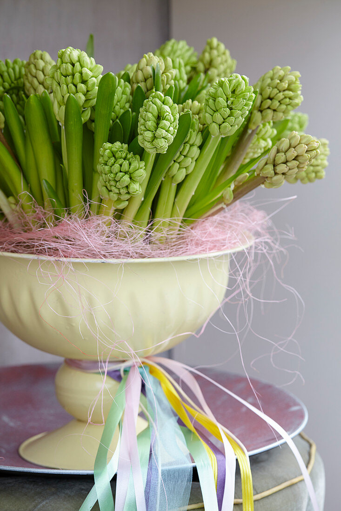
real distance the green leaf seen at (74, 154) to the hyacinth flower spike seen at (219, 126) = 0.143m
deeper object, the spot at pixel (166, 414) vs the hyacinth flower spike seen at (219, 126) = The spot at pixel (166, 414)
the spot at pixel (83, 98) camera range = 0.701m
